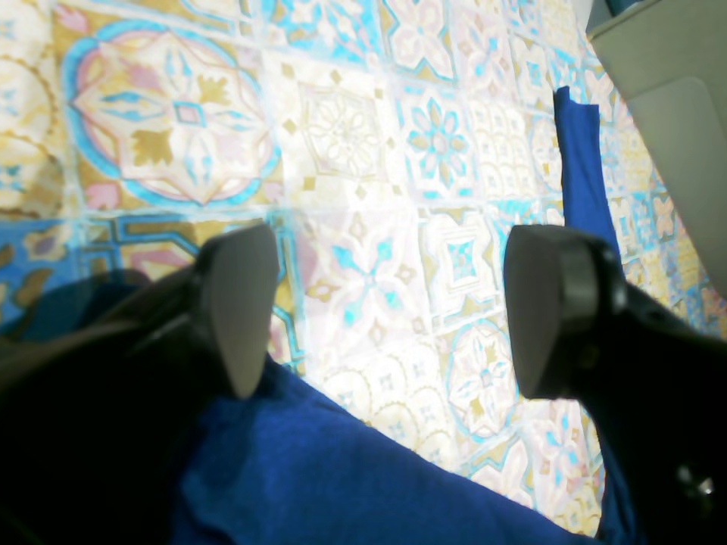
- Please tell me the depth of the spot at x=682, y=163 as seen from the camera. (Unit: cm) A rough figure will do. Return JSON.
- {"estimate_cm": 60}
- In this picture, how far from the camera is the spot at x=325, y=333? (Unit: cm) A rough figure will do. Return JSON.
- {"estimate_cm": 22}
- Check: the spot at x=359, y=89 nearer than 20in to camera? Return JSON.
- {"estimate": true}
